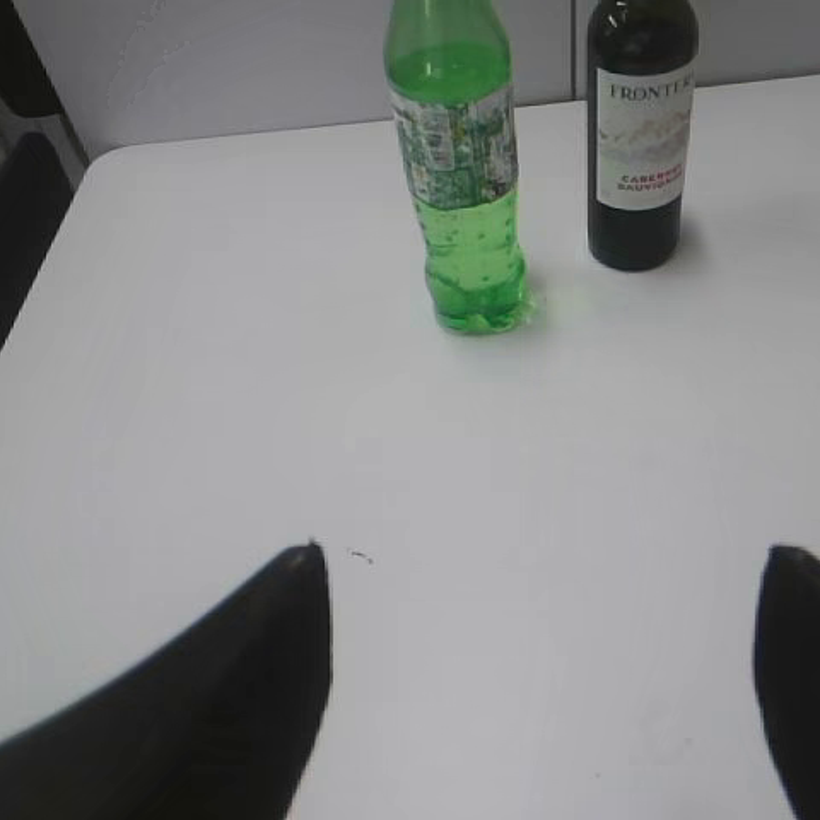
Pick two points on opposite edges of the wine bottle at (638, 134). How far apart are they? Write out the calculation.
Physical size ≈ 5.7 cm
Opposite edges: (588, 133), (689, 136)
Apparent size = √((689 - 588)² + (136 - 133)²) = 101 px
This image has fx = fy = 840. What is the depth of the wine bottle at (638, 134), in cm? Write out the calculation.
Distance = focal length · physical size / apparent size = 840 · 5.7 / 101 = 47.4 cm
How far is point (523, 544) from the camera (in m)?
0.407
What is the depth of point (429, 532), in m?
0.414
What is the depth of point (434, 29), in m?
0.381
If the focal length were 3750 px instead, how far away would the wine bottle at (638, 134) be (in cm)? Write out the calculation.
Distance = focal length · physical size / apparent size = 3750 · 5.7 / 101 = 211.6 cm
